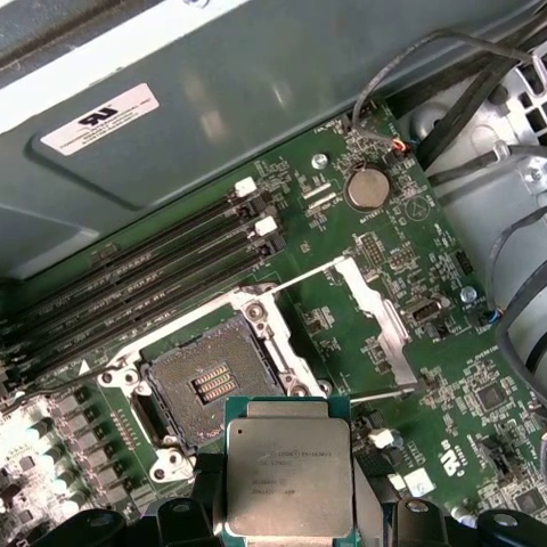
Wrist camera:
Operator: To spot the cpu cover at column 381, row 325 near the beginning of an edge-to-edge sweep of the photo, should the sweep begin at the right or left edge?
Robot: right
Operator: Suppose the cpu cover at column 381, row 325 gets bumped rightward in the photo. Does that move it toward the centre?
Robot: no
